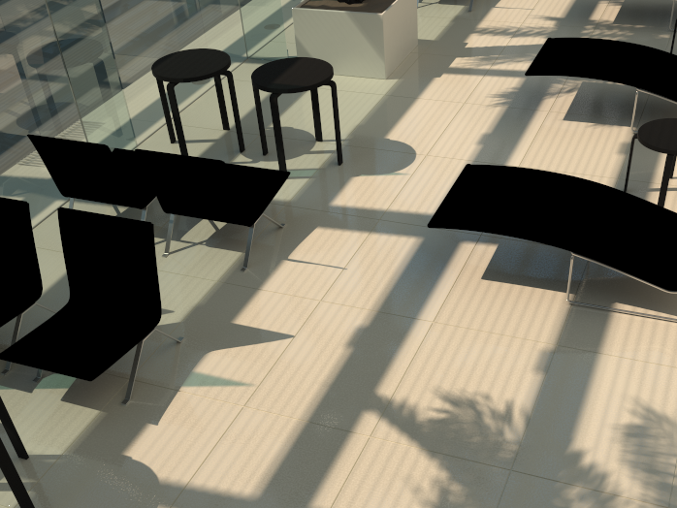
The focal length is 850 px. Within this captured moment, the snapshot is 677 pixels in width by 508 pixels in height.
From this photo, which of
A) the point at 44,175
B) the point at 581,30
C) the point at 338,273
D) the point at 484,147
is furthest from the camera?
the point at 581,30

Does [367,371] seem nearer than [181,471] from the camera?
No

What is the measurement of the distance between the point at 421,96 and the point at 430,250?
2.81 metres

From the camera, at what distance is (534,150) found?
296 inches

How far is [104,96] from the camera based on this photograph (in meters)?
7.24

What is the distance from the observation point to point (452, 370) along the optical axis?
16.9ft

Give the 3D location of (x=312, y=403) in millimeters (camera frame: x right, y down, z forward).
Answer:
(-156, 894, 5004)

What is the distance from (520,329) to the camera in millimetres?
5451

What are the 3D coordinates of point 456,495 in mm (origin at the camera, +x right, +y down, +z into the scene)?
(620, 1264, 4298)

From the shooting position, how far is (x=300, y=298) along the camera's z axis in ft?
19.5

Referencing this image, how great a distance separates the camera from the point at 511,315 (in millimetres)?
5580

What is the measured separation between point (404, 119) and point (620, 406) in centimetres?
421

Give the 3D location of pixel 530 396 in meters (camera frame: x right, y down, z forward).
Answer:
(1.13, 0.84, 4.90)

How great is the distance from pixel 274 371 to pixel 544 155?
3.43 meters

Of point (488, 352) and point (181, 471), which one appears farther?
point (488, 352)

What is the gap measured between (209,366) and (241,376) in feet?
0.82

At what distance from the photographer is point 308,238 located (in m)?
6.60

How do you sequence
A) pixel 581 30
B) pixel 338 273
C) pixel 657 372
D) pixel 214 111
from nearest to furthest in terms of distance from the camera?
pixel 657 372 < pixel 338 273 < pixel 214 111 < pixel 581 30

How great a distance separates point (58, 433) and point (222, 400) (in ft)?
3.21

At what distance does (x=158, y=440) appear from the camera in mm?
4841

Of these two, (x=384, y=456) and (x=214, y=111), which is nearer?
(x=384, y=456)

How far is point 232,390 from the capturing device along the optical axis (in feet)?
17.0

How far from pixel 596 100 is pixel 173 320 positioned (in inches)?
186
